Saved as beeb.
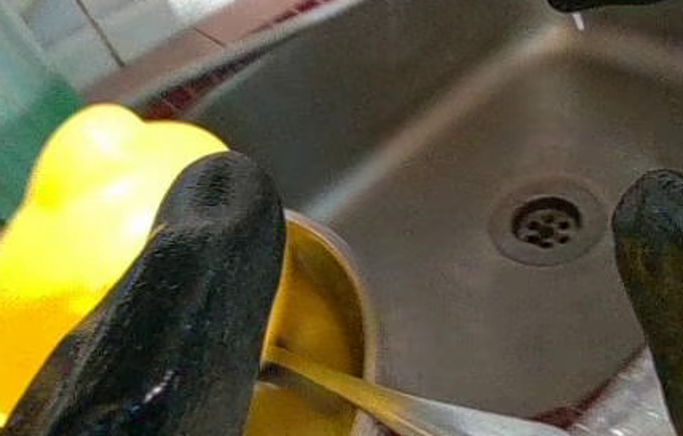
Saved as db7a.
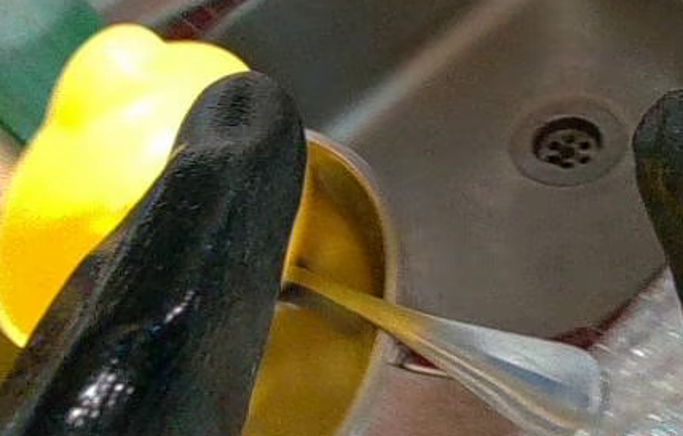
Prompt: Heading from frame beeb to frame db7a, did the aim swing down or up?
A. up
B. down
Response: B. down

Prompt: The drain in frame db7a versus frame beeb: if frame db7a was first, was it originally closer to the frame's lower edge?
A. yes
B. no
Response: B. no

